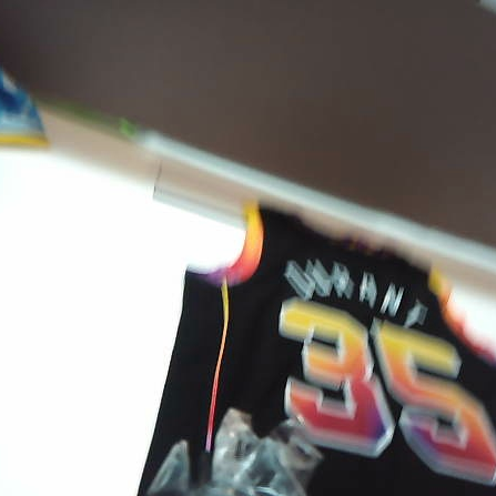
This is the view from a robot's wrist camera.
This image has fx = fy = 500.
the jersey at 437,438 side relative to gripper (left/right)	right
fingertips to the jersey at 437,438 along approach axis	10.4in
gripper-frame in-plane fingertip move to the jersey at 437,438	7.2in right, 11.0in down
